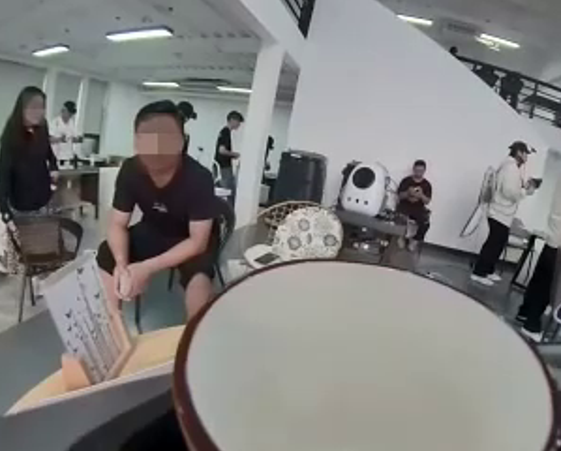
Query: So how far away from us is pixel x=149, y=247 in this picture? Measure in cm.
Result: 131cm
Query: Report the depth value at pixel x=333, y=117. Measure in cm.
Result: 402cm
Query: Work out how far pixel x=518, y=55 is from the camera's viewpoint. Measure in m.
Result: 5.78m
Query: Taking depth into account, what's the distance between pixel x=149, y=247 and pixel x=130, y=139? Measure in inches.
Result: 260in
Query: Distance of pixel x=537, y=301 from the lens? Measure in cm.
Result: 160cm
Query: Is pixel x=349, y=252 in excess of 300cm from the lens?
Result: No
